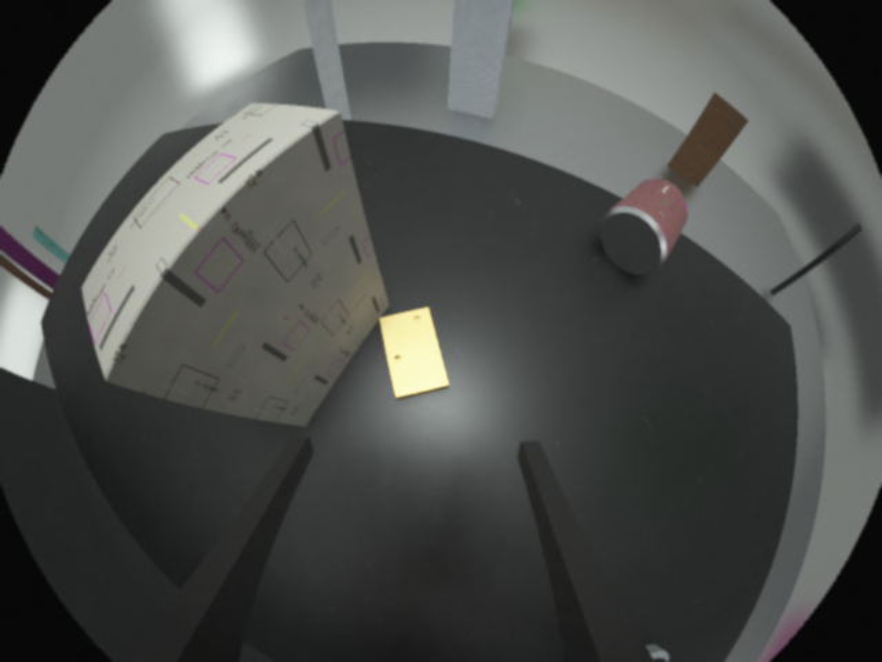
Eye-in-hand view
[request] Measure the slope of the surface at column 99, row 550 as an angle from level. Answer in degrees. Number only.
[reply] 90
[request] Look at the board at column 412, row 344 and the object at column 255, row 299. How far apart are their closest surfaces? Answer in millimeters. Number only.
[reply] 4
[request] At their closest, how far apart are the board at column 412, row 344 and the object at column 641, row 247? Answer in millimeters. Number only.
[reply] 188
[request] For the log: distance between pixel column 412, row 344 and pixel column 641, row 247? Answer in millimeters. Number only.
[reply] 224
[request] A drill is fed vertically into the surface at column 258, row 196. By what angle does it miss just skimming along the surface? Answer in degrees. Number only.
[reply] 0
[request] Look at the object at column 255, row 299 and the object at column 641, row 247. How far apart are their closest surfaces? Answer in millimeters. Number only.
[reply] 214
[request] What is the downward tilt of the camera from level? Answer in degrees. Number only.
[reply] 69
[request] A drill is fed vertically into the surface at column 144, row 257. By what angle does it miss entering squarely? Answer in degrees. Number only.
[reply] 0
